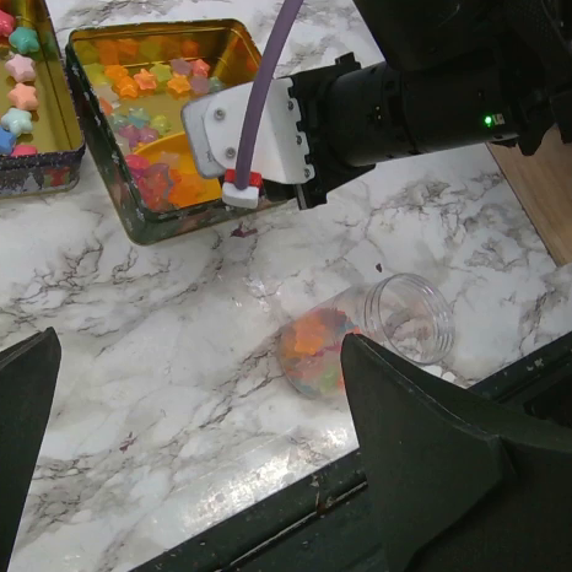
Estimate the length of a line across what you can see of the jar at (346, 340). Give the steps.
Physical size ≈ 13.4 cm
Edge pixels: (281, 364), (448, 305)
Size in pixels = √((448 − 281)² + (364 − 305)²) = 177 px
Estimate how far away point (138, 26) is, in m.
0.399
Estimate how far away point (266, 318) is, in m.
0.411
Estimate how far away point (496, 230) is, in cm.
56.3
